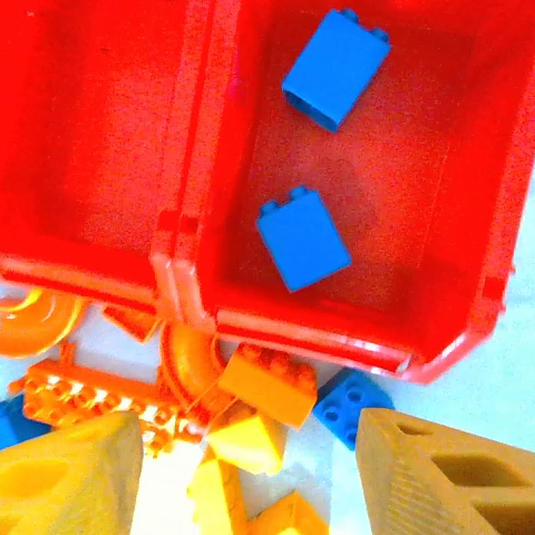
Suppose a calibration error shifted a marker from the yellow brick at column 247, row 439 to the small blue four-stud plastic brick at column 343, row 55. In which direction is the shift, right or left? Right
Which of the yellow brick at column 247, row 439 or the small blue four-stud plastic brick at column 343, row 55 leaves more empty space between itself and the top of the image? The yellow brick
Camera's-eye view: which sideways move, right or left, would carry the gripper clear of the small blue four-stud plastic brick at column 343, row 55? Left
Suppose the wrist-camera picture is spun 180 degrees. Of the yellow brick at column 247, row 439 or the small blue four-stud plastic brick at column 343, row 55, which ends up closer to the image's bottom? The small blue four-stud plastic brick
